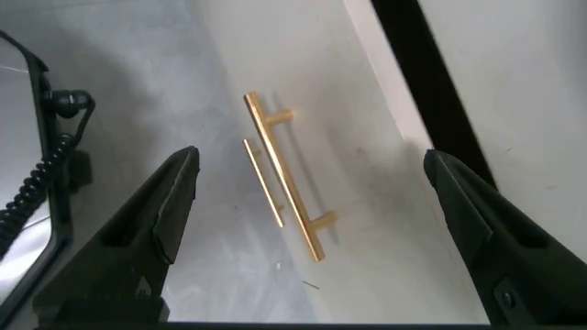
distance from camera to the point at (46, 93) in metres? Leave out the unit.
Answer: 0.40
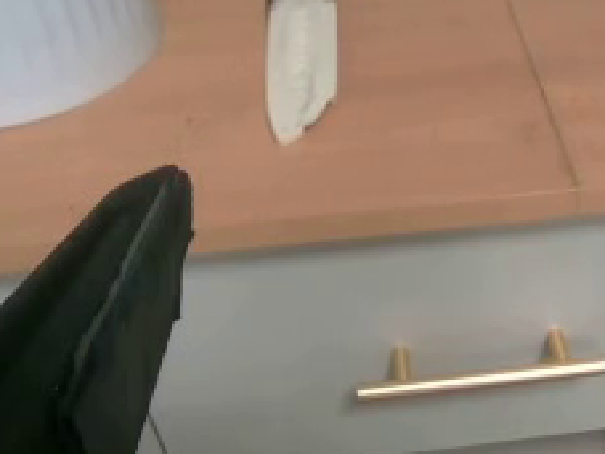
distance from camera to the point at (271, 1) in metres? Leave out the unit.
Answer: 0.47
